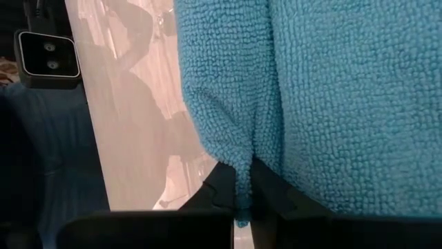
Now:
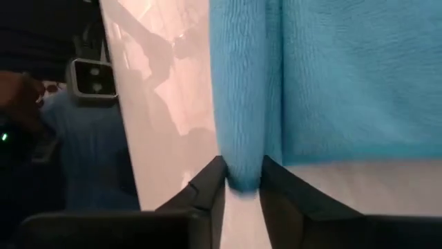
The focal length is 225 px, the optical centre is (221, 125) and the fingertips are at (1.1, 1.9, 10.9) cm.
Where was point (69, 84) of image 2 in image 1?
[18, 62]
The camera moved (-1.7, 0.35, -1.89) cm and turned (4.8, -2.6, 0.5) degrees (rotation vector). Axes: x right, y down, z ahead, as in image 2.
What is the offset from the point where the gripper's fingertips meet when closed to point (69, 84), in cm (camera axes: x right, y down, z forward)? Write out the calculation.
Same point in image 1: (18, 62)
Lens distortion: small
Without the rotation = (18, 62) rotated by (-4.8, 2.6, -0.5) degrees = (39, 86)
Shift in x = 39 - 69 = -30 px
Pixels from centre = 39 - 221 = -182 px
Depth = (focal length * move right - pixels from centre * move ahead) / shift = (225 * (-1.7) - (-182) * (-1.89)) / (-30) = (-382.5 - 343.98) / (-30) = -726.48 / (-30) = 24.2 cm
Right of the camera ≈ -16.6 cm
Down from the camera ≈ -4.4 cm
From the fingertips = (right, down, depth) - fingertips = (-16.6, -4.4, 24.2) - (1.1, 1.9, 10.9) = (-17.7, -6.3, 13.3) cm
Is that point where the fingertips would close? no
